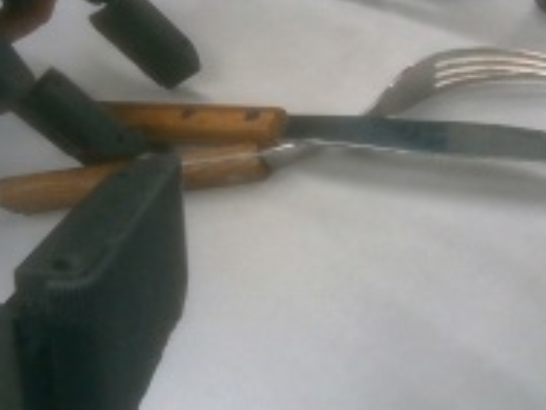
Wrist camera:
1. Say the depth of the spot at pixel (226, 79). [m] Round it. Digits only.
0.26
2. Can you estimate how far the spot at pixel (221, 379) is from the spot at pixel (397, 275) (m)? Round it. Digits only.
0.06
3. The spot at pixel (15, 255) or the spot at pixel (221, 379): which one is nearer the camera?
spot at pixel (221, 379)
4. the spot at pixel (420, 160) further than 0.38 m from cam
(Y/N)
N
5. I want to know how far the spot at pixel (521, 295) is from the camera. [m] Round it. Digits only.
0.17
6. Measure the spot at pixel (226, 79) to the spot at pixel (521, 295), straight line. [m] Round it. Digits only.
0.15
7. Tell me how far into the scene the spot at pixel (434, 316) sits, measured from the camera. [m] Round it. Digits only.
0.17
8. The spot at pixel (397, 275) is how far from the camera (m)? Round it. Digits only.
0.18
